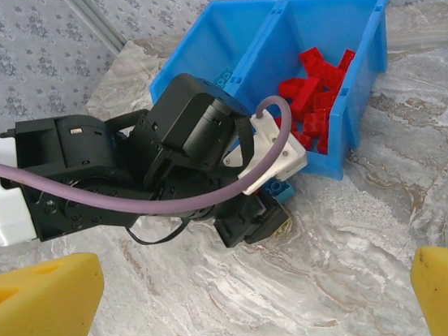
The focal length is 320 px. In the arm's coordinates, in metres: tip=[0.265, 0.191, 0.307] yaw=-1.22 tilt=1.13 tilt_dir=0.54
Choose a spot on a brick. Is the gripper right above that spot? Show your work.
Brick: at (278, 187)
Spot straight below the gripper: below the picture
Error right in the picture ≈ -0.071 m
Error up in the picture ≈ 0.174 m
Picture right, in the arm's axes = (cos(yaw), sin(yaw)) = (cos(-1.22), sin(-1.22)) = (0.344, -0.939)
Picture up, in the arm's axes = (-sin(yaw), cos(yaw)) = (0.939, 0.344)
Move = error right × picture right + error up × picture up = -0.071 × (0.344, -0.939) + 0.174 × (0.939, 0.344) = (0.139, 0.127) m
Target = tip + move = (0.265, 0.191) + (0.139, 0.127) = (0.404, 0.318) m
Distance to move = √(0.139² + 0.127²) = 0.188 m
Lined up (within 0.02 m)? 0.188 ≥ 0.02, so no
